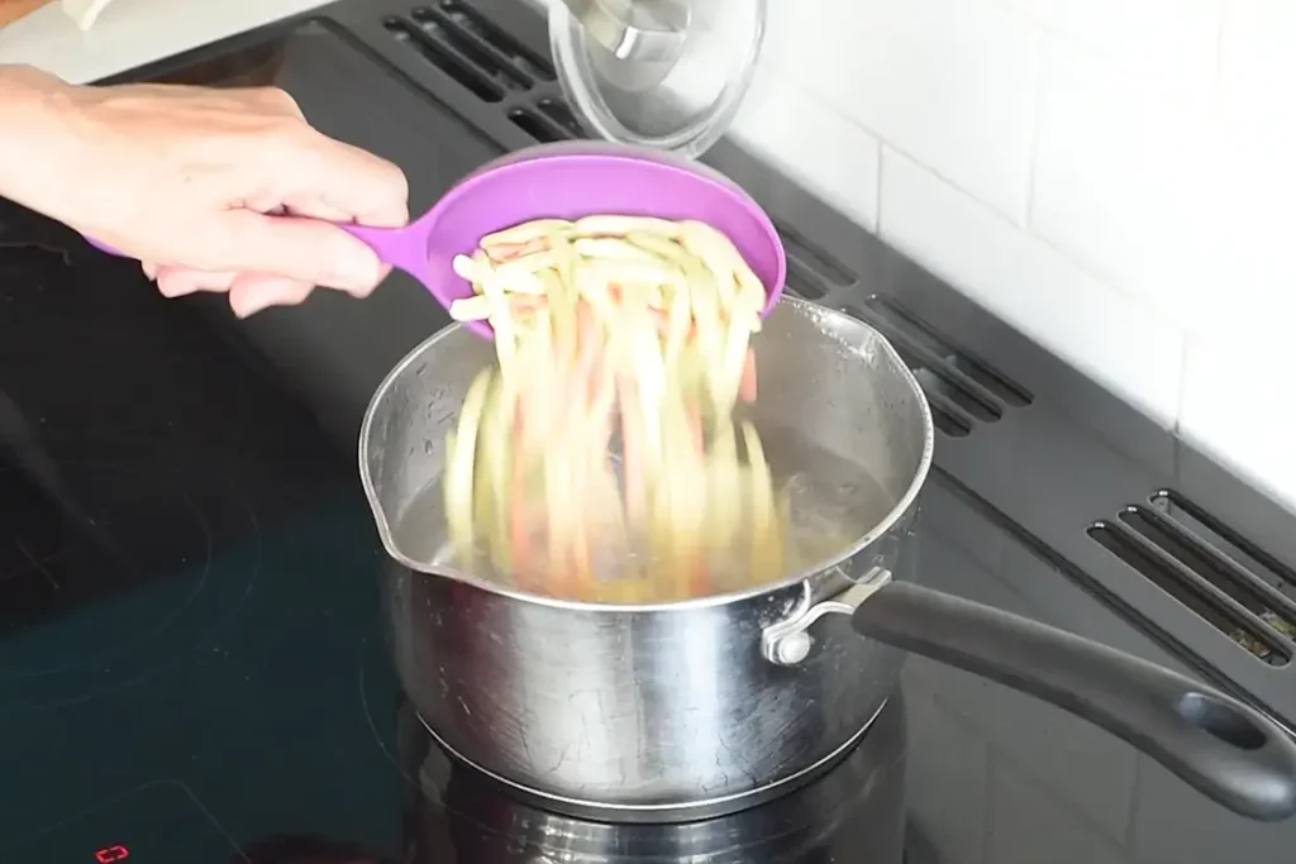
length estimate for the saucepan rim: 6.5 in
the spoon handle @ x=375, y=238 z distance from camera: 34.7 in
the saucepan rim depth estimate: 29.7 in
